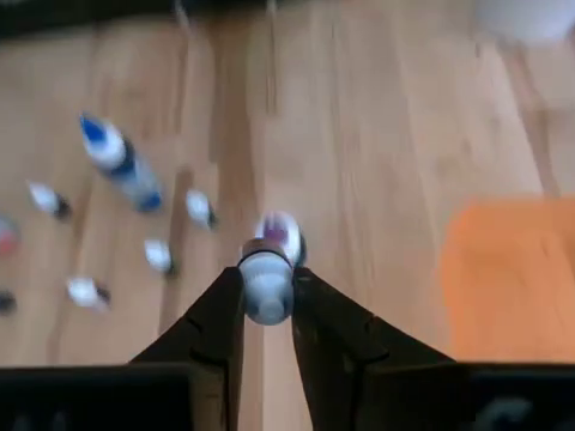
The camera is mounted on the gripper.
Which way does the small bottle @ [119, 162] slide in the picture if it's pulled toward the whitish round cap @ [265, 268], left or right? Right.
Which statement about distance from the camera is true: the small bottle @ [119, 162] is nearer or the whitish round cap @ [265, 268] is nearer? The whitish round cap is nearer.
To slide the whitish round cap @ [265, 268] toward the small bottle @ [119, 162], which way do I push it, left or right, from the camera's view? Left.
